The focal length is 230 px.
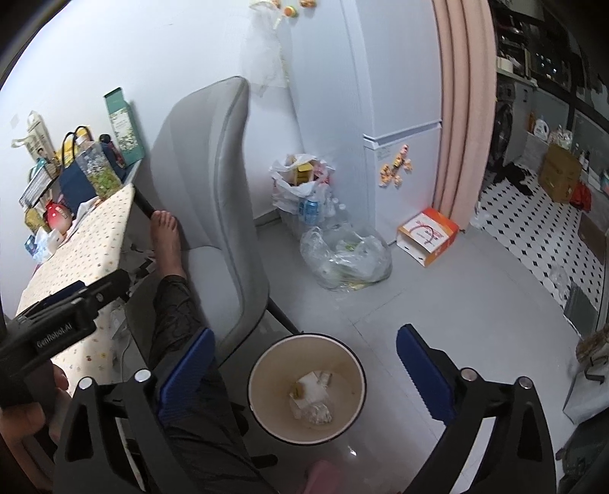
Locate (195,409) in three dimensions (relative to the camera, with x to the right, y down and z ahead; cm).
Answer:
(-16.6, 22.6, 27.4)

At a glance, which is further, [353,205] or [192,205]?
[353,205]

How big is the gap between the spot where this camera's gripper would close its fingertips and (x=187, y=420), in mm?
283

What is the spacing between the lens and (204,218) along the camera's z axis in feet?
2.060

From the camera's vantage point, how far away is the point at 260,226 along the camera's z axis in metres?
1.402

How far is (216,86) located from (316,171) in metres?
0.723

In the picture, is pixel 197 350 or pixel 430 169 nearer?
pixel 197 350

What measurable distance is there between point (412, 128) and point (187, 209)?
0.843 meters

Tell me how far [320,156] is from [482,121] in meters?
0.765

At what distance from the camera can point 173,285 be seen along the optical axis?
517 millimetres

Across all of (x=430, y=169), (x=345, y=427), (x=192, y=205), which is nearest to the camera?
(x=345, y=427)

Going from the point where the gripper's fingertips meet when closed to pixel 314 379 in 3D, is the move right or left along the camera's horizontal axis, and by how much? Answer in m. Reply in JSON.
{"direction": "right", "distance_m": 0.031}

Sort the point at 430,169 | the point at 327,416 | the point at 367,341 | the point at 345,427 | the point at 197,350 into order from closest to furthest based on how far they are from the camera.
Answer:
the point at 197,350 → the point at 345,427 → the point at 327,416 → the point at 367,341 → the point at 430,169

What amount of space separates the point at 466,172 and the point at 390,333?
778 millimetres

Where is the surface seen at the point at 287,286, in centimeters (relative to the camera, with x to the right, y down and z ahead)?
(-7.9, 12.0, 108.6)

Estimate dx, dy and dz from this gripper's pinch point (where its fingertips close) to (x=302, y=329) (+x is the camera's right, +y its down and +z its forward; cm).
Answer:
(-0.7, 24.7, 80.3)

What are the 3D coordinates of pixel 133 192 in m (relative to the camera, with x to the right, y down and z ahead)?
(-0.448, -0.180, 0.475)

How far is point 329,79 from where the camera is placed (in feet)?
2.075

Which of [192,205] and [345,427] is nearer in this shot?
[345,427]

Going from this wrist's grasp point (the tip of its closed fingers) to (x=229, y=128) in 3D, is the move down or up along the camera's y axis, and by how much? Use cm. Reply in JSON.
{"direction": "up", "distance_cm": 24.2}

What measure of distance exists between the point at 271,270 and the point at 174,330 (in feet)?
2.533

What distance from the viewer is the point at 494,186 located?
129.2 centimetres

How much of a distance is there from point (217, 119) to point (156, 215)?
40.3 centimetres

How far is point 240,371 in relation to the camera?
84.8 cm

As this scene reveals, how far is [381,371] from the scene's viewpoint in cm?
76.2

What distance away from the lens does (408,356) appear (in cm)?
9.2

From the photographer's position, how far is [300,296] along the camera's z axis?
103.8cm
